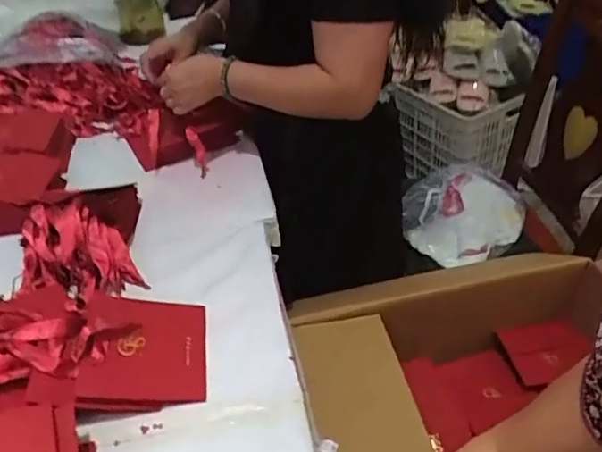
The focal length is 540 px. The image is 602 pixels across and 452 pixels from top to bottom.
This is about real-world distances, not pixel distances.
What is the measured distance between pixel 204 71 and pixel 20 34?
64.4cm

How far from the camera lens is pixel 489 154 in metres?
1.818

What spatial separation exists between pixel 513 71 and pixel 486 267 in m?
0.989

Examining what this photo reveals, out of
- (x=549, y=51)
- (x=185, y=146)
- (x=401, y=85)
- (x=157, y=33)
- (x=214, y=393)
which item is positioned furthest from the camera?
(x=401, y=85)

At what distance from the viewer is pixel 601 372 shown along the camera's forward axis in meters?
0.324

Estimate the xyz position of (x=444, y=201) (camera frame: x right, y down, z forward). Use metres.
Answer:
(0.342, -0.059, 1.295)

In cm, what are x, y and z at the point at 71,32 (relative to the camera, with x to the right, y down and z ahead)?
(-53.8, -45.4, 127.5)

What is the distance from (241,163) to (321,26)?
292mm

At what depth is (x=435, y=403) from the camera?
1063mm

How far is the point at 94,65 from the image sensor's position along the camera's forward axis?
1234 mm

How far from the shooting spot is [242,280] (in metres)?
0.751

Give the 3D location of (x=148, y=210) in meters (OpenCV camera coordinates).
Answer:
(-0.248, -0.025, 0.883)

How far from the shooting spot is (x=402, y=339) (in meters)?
0.997

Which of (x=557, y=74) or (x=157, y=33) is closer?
(x=557, y=74)

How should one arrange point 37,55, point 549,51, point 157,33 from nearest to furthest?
1. point 549,51
2. point 37,55
3. point 157,33

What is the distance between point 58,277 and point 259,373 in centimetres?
31.4

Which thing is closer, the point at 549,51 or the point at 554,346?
the point at 554,346

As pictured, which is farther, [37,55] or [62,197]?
[37,55]

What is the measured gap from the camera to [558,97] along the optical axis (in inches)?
48.06

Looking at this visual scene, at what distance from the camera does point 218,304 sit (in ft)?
2.364

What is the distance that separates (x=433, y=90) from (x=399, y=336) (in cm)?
98.5

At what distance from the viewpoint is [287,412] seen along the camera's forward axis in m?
0.591

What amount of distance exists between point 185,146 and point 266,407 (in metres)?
0.514
